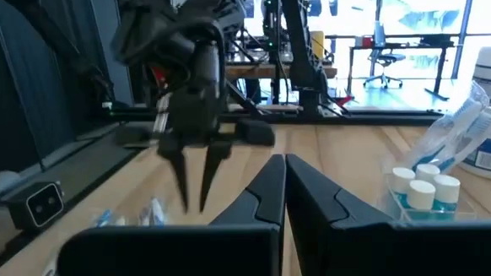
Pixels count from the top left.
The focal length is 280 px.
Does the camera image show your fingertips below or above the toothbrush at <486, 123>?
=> Below.
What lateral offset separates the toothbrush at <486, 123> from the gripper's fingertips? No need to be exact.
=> Right: 0.19 metres.
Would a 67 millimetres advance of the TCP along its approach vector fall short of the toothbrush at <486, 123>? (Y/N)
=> Y.
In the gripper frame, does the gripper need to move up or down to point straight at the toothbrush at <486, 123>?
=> Down.
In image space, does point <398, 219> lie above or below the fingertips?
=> Below.
